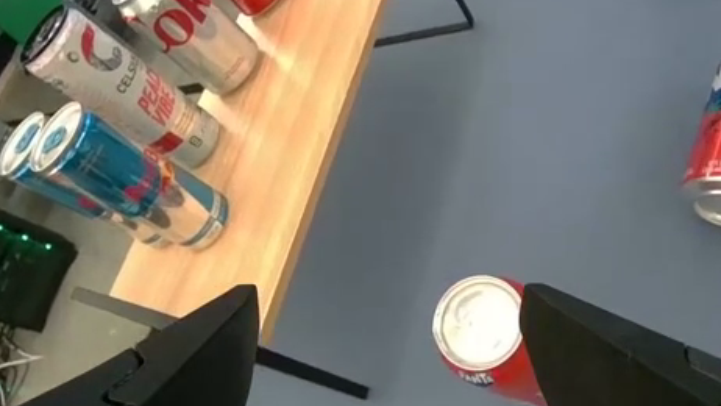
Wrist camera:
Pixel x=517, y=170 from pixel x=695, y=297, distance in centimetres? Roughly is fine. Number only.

17

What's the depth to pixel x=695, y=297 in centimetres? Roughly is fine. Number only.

33

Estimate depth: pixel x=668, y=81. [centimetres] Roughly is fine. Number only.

41

